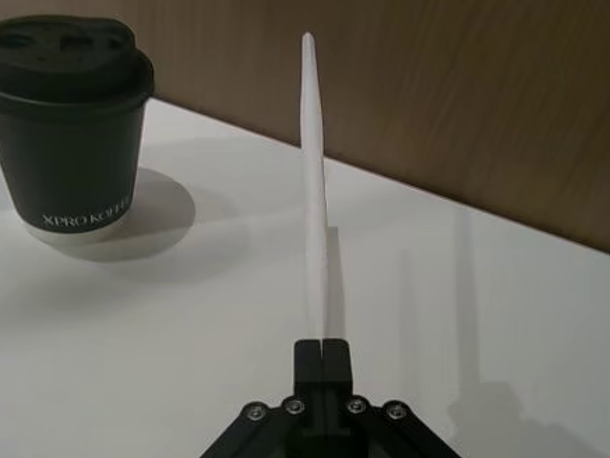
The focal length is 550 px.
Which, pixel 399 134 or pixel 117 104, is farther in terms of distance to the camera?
pixel 399 134

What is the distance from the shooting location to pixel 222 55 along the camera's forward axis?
41.5 cm

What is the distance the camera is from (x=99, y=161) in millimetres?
269

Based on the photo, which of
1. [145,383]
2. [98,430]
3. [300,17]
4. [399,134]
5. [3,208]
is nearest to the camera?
[98,430]

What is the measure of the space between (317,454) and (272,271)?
18.7cm

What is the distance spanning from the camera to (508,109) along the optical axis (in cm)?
36.8

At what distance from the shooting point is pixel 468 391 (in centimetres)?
28.4

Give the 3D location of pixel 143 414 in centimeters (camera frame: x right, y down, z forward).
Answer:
(-7.1, 8.2, 23.9)

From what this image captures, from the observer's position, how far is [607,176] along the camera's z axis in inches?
14.62

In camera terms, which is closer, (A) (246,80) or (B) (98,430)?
(B) (98,430)

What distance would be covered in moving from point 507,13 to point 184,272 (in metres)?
0.247

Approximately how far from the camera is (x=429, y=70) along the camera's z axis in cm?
37.0

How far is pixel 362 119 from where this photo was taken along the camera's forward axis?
0.408 meters

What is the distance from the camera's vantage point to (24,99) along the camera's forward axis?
0.234 meters

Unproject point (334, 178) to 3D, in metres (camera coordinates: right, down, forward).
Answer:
(0.022, -0.038, 0.410)

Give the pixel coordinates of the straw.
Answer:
(316, 193)

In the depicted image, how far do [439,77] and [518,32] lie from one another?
0.182 ft

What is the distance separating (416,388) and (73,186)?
0.202 m
